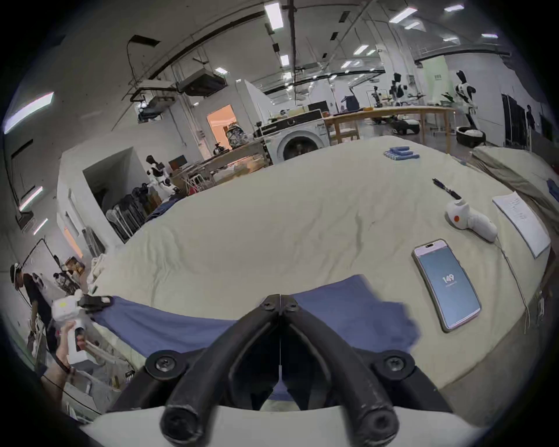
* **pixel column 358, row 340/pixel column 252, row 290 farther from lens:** Pixel column 252, row 290
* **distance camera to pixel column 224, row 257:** 0.41 metres
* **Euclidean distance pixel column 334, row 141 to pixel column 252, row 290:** 1.66 metres
